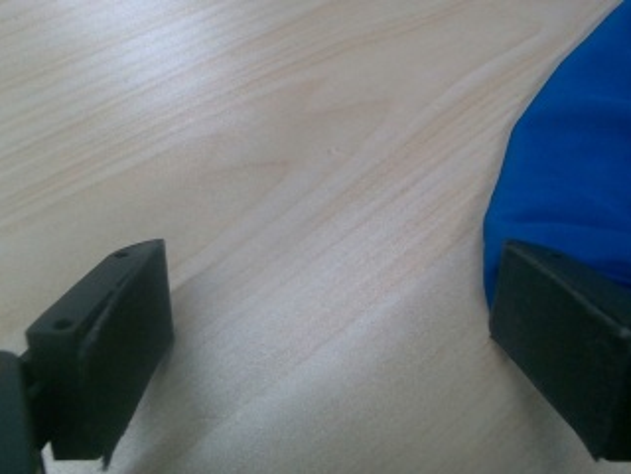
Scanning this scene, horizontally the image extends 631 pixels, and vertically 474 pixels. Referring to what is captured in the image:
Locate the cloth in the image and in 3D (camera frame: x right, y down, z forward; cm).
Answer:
(620, 178), at (8.8, -1.7, 12.9)

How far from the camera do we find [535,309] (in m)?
0.080

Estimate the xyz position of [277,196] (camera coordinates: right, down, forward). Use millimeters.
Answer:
(-11, -12, 123)

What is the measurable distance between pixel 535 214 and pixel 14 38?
0.599 ft

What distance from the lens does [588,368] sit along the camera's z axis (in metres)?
0.068

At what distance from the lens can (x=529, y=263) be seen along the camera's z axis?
0.268 ft

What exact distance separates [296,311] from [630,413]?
0.066m

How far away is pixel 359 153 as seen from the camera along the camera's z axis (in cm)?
13.3

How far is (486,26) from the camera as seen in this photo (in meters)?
0.166

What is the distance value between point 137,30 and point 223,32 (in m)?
0.033

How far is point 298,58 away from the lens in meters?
0.152

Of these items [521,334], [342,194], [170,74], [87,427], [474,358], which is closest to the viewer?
[87,427]

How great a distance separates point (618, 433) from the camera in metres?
0.065

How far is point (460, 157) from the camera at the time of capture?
0.440 ft

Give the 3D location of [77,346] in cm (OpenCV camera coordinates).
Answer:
(-3.4, 1.5, 5.8)

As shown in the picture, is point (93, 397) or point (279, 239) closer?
point (93, 397)

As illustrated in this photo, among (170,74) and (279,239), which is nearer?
(279,239)

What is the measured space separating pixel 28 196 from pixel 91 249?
28mm
